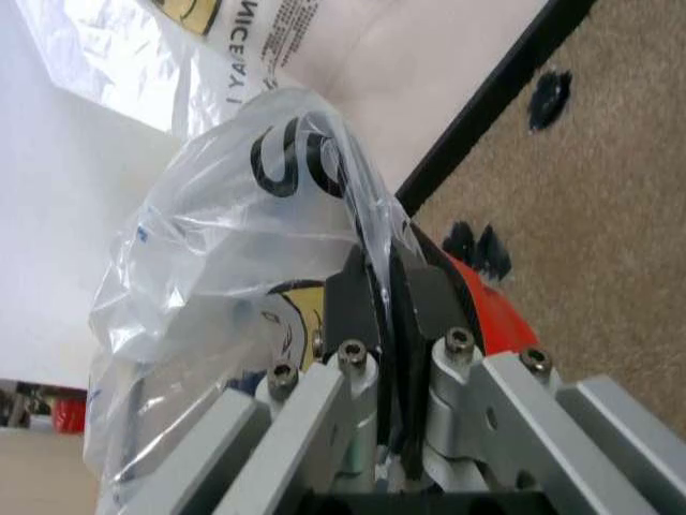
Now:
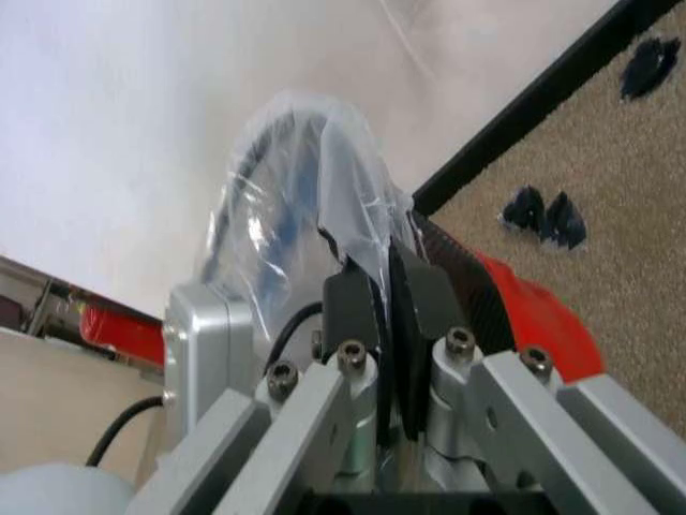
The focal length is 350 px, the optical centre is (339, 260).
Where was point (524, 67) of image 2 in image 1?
[441, 111]
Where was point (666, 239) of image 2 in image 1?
[576, 265]
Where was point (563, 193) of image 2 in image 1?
[489, 225]
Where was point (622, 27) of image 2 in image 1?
[522, 64]
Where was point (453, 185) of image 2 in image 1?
hidden
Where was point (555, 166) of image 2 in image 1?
[482, 198]
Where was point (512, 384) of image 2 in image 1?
on the gripper
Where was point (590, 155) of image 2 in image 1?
[509, 185]
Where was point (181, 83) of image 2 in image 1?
[114, 186]
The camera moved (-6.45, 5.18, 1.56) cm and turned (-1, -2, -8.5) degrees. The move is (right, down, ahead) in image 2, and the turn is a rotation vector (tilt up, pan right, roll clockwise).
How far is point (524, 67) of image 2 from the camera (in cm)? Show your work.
Match in image 1: (441, 111)
Lens distortion: small, but non-square pixels can throw off triangulation
Depth: about 45.0 cm
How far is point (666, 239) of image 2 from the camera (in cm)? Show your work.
Match in image 1: (576, 265)
Lens distortion: small
Without the rotation = (576, 265) rotated by (1, 2, 8.5) degrees = (591, 296)
Shift in x = 591 - 666 = -75 px
Pixels from centre = 591 - 339 = 252 px
Depth = (focal length * move right - pixels from centre * move ahead) / shift = (350 * (-6.45) - 252 * 1.56) / (-75) = (-2257.5 - 393.12) / (-75) = -2650.62 / (-75) = 35.3 cm
